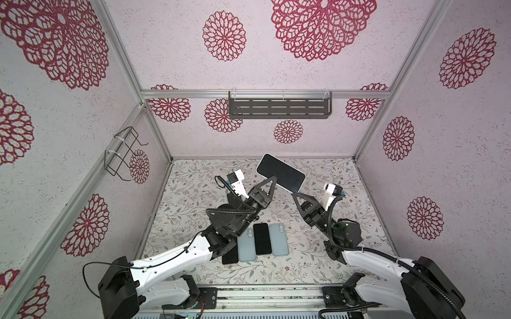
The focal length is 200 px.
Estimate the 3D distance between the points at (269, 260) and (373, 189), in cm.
74.3
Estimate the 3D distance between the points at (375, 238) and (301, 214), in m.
0.538
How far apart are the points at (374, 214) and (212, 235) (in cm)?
84.9
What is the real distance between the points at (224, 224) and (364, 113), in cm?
98.6
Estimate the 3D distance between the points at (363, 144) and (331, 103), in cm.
42.2
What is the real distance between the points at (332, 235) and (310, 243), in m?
0.293
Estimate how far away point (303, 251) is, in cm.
87.8
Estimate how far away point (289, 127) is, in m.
1.126
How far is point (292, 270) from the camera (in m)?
0.827
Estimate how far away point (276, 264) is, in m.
0.840
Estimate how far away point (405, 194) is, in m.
0.909
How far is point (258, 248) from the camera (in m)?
0.876
